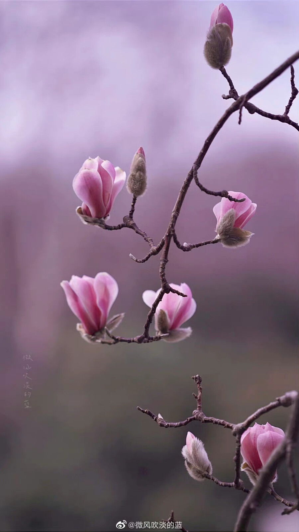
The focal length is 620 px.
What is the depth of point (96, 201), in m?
0.527
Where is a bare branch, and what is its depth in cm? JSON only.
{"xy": [214, 194], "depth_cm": 49.5}
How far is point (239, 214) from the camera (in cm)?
55.4
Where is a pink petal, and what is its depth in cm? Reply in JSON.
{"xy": [105, 293], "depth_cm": 49.4}
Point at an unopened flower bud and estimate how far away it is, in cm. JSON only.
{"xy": [234, 219], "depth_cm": 54.7}
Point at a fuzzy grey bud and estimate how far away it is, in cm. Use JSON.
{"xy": [137, 174], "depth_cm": 53.9}
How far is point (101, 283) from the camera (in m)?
0.494
